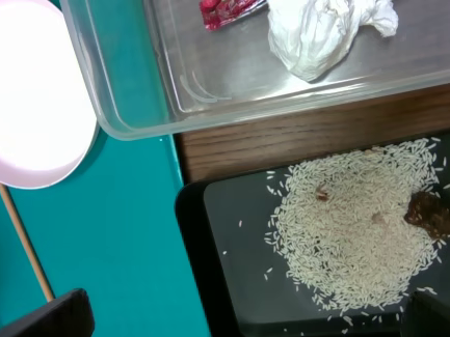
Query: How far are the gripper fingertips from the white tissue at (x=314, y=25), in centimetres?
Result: 18.9 cm
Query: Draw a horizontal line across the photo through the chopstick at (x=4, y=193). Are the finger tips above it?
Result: no
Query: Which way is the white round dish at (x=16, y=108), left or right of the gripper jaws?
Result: left
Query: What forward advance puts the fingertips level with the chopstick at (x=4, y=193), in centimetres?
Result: 25.9 cm
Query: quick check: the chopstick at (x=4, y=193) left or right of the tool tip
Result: left
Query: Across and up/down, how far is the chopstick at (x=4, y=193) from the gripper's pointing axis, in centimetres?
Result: left 26.8 cm / down 9.1 cm
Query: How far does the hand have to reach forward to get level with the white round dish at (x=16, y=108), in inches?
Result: 10.6 in
